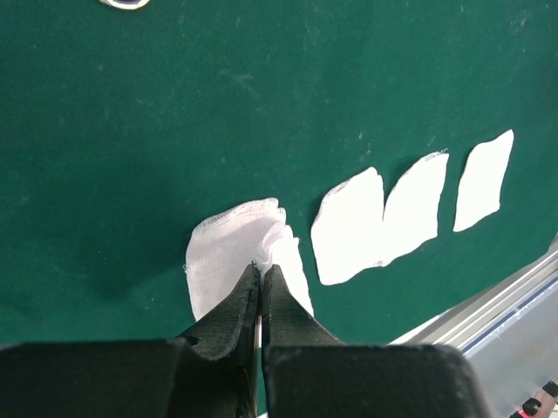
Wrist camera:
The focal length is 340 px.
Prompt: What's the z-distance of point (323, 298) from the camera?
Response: About 22.1 centimetres

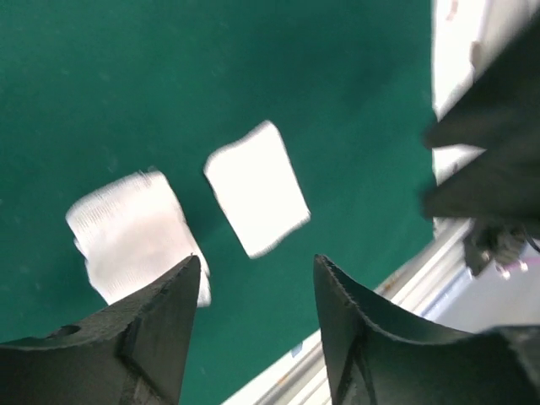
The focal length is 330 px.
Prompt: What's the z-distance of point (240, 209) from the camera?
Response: About 18.9 centimetres

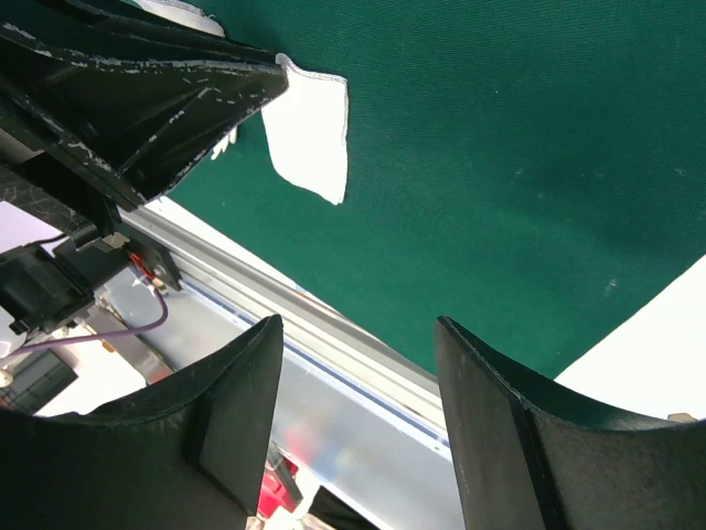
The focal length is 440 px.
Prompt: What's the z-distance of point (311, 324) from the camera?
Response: About 36.4 centimetres

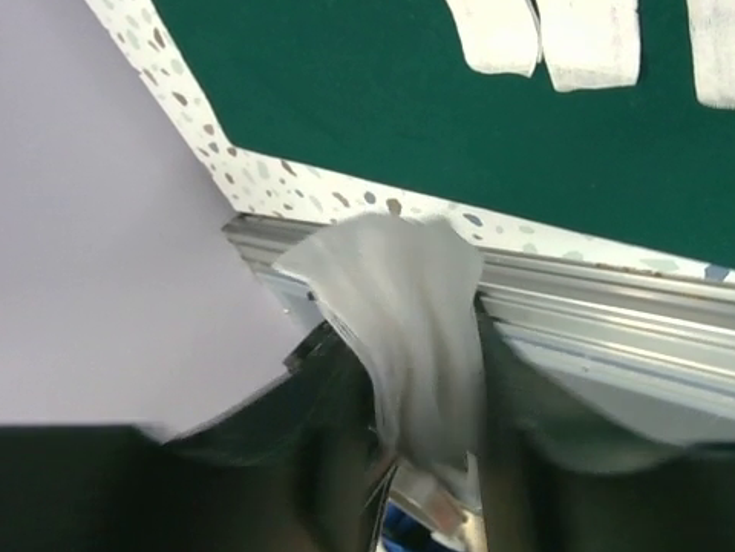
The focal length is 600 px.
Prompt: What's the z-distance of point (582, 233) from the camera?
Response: About 36.2 centimetres

